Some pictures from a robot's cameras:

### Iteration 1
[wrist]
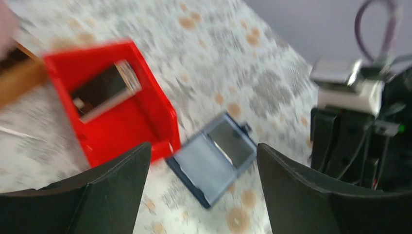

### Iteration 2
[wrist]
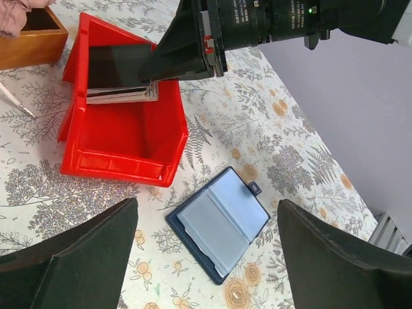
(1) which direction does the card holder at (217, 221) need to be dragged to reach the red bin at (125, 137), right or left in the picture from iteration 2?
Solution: left
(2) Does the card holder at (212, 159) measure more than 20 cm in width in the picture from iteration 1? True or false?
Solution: false
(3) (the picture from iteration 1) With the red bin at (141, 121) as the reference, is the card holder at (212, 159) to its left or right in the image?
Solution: right
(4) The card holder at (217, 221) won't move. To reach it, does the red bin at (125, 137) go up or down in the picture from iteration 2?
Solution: down
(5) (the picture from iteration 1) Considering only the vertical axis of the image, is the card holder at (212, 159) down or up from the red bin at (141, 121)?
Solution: down
